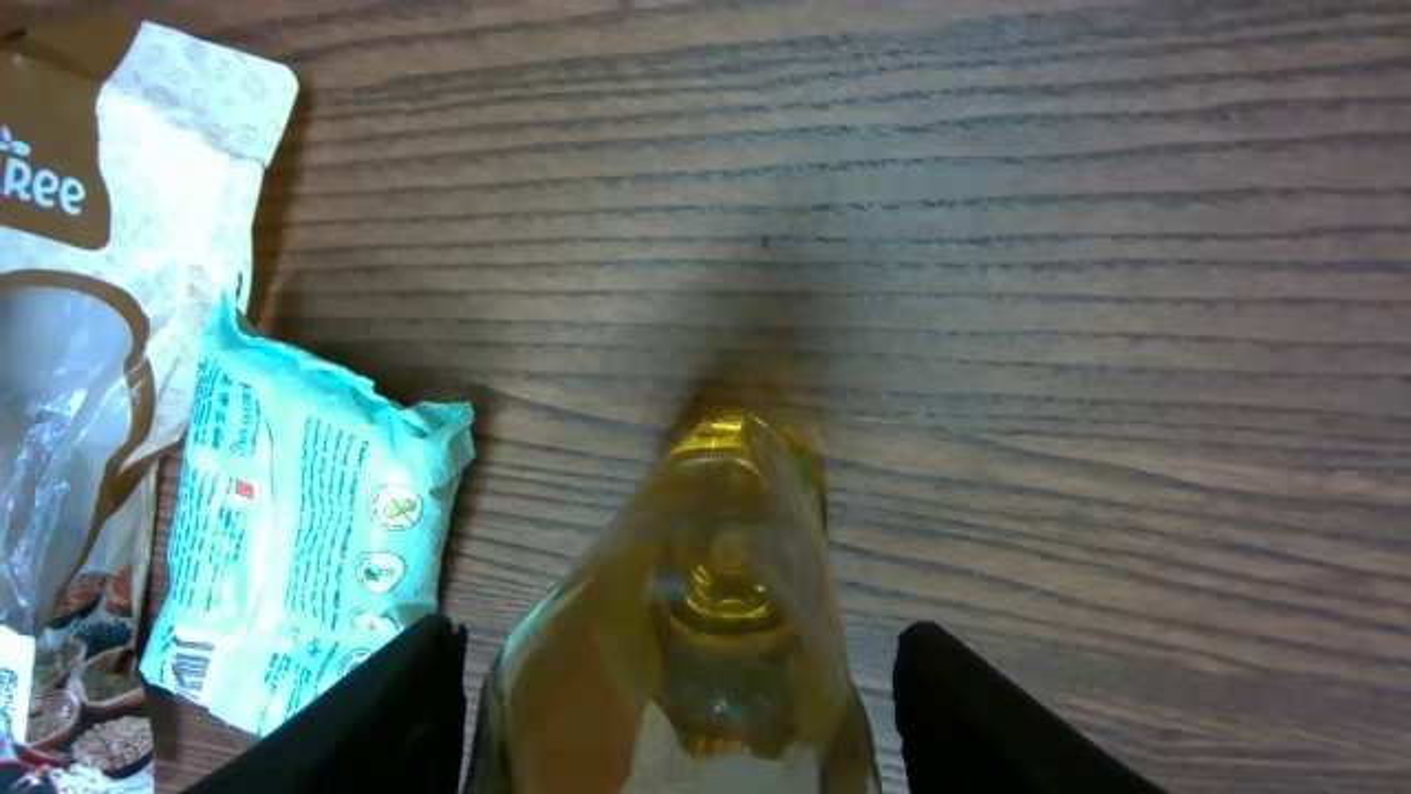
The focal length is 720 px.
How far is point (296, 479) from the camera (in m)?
0.178
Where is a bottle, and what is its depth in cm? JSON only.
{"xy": [669, 682], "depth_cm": 7.2}
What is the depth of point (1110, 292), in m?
0.176
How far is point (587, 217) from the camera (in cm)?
19.0
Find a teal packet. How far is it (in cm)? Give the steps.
Position in the image: (320, 466)
Edge pixels: (179, 503), (438, 566)
Apparent span = √((438 - 179)² + (566 - 503)²) = 267 px
Actual span ≈ 7.0 cm
Distance from the camera = focal length · actual span / apparent span = 720 · 7.0 / 267 = 18.9 cm
